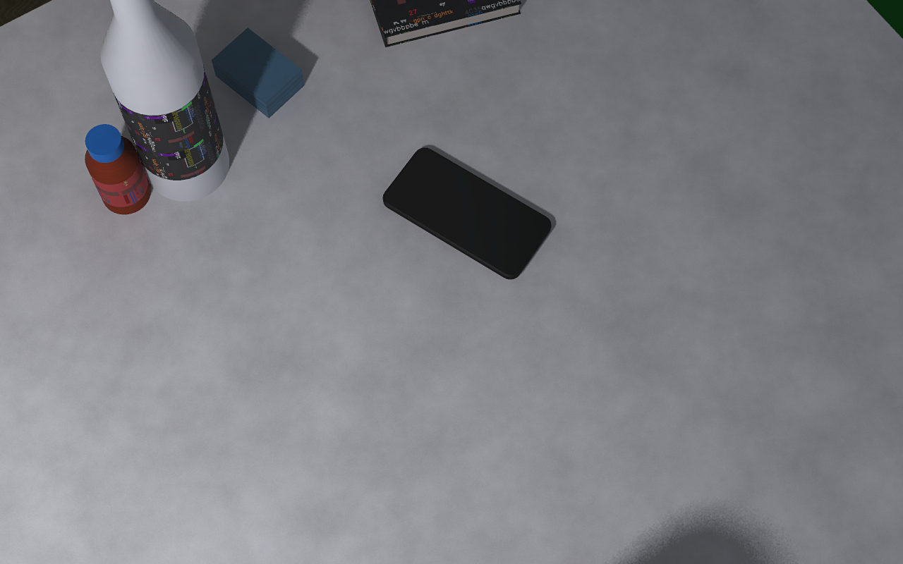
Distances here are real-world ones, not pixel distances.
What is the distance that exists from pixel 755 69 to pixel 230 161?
1.633ft

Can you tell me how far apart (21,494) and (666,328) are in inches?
21.98

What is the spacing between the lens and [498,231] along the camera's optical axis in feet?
4.109

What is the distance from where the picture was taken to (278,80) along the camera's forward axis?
50.89 inches

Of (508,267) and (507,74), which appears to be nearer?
(508,267)

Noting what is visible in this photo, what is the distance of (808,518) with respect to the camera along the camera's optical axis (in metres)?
1.157

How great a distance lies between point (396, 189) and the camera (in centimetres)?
126.9

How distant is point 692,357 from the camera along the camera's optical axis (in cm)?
121.4

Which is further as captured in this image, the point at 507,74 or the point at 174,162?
the point at 507,74

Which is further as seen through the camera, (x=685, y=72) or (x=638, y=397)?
(x=685, y=72)

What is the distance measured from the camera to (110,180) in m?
1.207

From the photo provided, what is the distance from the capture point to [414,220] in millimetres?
1257

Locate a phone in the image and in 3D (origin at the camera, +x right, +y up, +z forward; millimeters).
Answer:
[467,213], at (14, 61, 1260)

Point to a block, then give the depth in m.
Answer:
(258, 72), 1.296 m

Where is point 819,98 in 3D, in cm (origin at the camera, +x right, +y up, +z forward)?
(34.3, 17.1, 132.0)

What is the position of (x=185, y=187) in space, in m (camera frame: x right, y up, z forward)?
(-0.234, 0.083, 1.249)

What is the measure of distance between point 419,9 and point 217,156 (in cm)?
24.8

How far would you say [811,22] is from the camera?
1.354 metres

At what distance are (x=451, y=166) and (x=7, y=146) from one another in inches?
16.01
